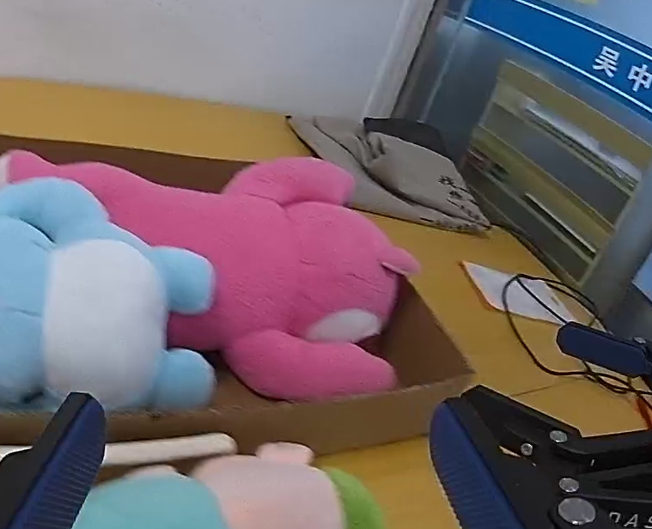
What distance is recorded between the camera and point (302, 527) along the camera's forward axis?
23.1 centimetres

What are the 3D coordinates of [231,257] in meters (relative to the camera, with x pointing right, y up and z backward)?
(-0.070, 0.005, -0.390)

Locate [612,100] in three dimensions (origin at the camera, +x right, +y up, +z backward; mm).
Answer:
(495, 273, -777)

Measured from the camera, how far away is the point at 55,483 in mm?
80

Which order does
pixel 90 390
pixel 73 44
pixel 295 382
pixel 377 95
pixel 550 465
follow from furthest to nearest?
pixel 377 95
pixel 73 44
pixel 295 382
pixel 90 390
pixel 550 465

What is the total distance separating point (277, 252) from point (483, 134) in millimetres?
766

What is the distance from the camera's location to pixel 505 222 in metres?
0.989

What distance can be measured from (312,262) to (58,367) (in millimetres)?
219

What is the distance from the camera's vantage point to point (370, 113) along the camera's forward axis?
3.768 feet

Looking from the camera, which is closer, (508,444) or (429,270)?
(508,444)

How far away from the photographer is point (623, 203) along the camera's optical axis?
0.777 meters

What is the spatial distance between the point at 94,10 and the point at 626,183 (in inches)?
36.90

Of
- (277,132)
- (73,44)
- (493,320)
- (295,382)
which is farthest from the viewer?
(277,132)

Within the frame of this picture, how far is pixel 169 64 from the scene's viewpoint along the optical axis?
0.886 metres

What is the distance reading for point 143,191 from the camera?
38.9cm

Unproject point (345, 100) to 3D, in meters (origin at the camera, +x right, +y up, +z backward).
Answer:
(0.047, 0.353, -1.102)

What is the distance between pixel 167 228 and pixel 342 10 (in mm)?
777

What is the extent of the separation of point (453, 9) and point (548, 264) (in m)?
0.580

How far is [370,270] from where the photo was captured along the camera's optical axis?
16.95 inches

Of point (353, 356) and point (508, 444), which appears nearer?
point (508, 444)

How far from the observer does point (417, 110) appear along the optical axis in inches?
45.51

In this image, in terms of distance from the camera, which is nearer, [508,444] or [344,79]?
[508,444]

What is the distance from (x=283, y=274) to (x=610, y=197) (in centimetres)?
65.8
